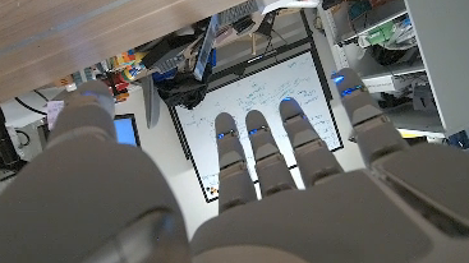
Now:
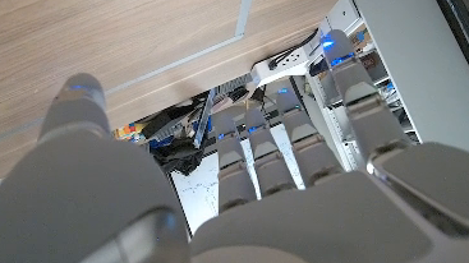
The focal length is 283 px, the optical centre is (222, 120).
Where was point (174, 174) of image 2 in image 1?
[178, 108]
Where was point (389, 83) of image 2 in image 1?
[406, 18]
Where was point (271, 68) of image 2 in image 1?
out of view
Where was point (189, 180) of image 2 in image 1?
[193, 115]
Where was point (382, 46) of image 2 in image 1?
out of view
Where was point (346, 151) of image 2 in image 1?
hidden
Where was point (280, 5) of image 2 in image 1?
out of view
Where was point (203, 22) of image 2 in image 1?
out of view
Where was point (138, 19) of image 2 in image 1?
out of view
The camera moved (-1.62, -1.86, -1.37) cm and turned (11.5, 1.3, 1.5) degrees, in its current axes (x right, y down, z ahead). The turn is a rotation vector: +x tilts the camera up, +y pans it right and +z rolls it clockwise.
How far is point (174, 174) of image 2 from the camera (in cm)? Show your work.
Same point in image 1: (178, 108)
Lens distortion: small
With the camera's turn undone = (178, 108) rotated by (-11.5, -1.3, -1.5) degrees = (171, 167)
Parallax in y = 167 - 174 = -7 px, too small to triangulate
Depth by eye ~ 223.4 cm
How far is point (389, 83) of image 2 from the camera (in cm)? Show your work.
Same point in image 1: (406, 18)
Lens distortion: small, but non-square pixels can throw off triangulation
Depth by eye ~ 168.7 cm
